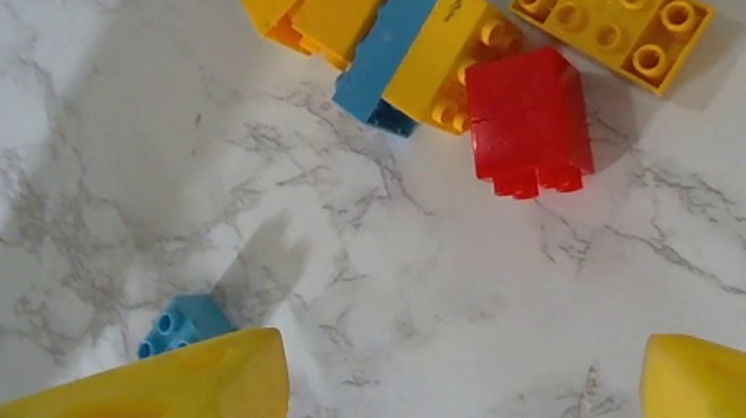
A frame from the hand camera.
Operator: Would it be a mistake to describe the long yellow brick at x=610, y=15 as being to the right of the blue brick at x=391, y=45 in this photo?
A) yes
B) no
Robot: B
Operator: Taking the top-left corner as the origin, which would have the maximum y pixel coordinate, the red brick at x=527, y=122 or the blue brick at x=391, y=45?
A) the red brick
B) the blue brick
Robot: A
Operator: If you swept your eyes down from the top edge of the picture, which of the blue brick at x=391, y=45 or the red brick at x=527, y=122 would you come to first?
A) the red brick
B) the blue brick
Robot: B
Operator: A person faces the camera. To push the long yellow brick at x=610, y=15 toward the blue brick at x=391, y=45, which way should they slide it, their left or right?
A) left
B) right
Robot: B
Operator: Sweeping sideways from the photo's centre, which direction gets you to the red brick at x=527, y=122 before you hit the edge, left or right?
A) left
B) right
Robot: B
